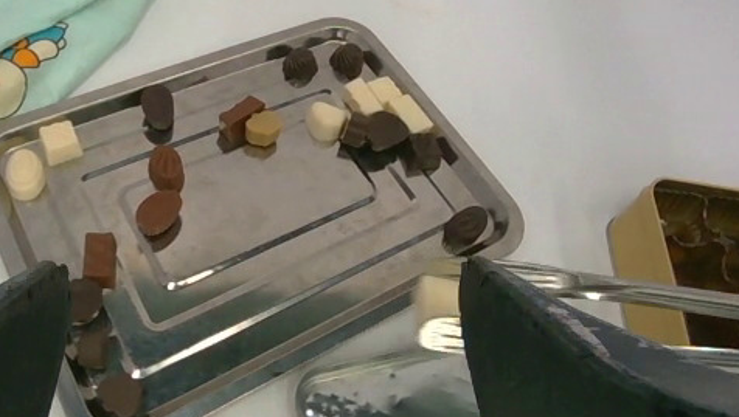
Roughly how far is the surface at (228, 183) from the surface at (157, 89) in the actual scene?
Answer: 9.5 centimetres.
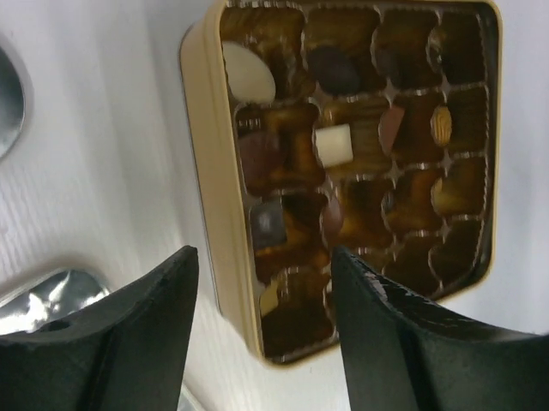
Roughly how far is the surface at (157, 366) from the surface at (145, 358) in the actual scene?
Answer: 1.0 centimetres.
